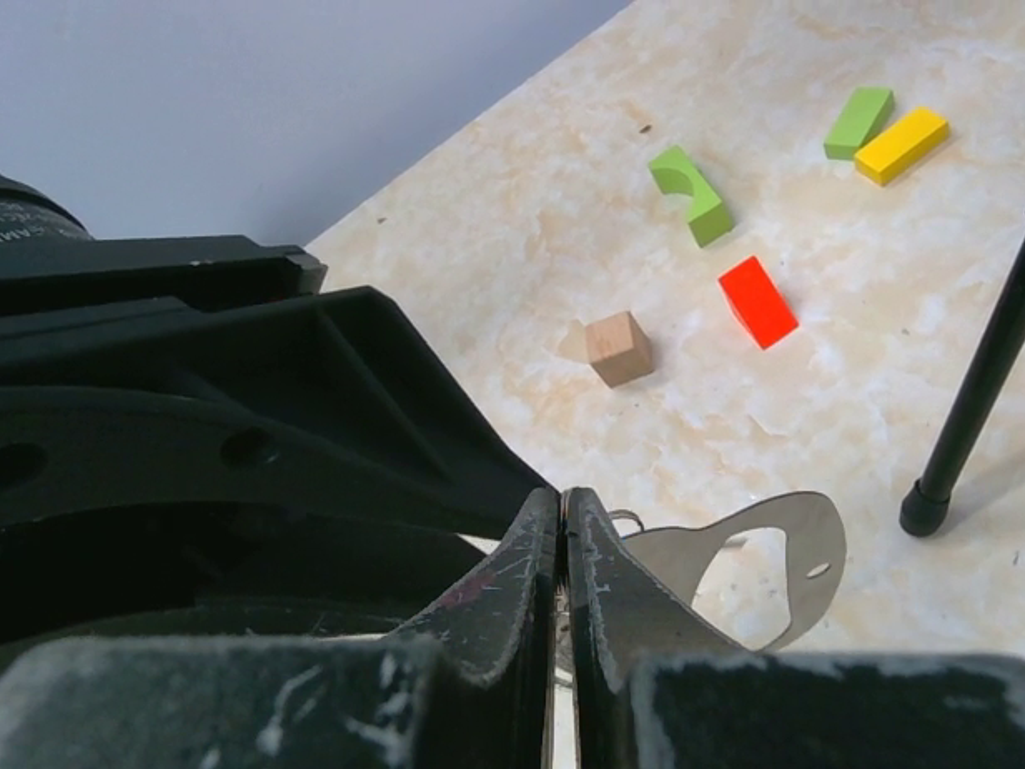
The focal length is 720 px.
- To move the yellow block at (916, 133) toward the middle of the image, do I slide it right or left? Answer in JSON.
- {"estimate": "left"}
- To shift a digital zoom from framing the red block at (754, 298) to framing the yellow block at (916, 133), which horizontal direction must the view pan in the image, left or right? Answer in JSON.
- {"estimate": "right"}
